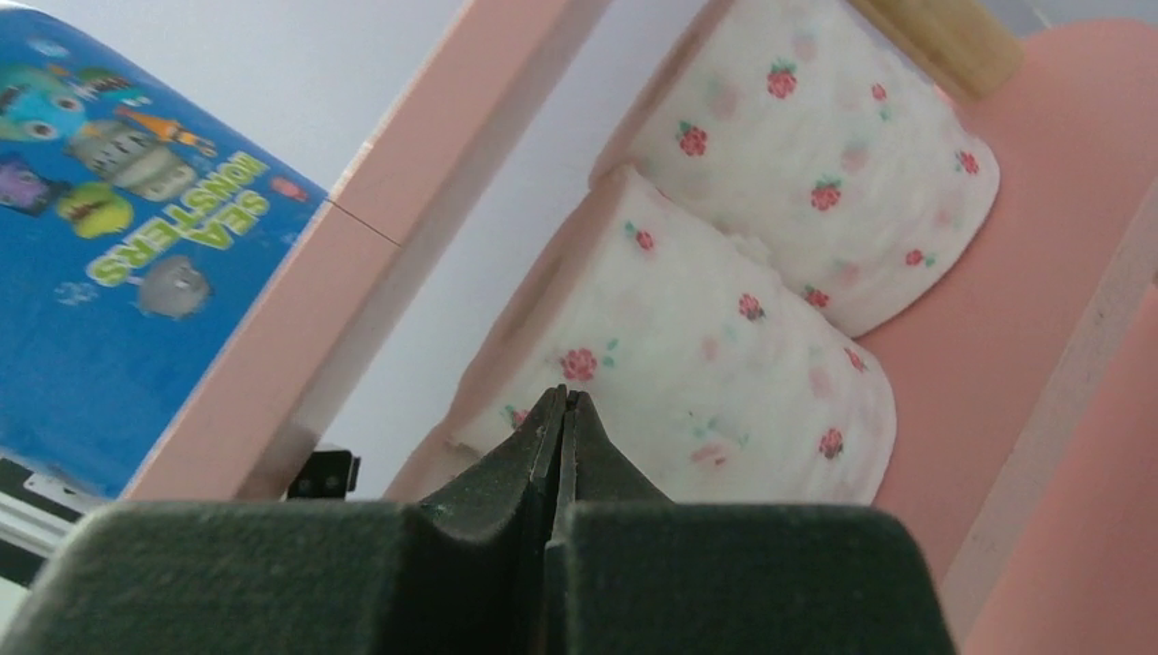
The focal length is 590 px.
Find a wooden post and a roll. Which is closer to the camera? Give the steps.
Wooden post: at (947, 33), depth: about 23.6 cm
Roll: at (785, 128), depth: about 18.9 cm
Comparison: 18.9 < 23.6
Closer to the camera: roll
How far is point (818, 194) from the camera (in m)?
0.197
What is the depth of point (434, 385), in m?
0.612
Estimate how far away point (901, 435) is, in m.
0.187
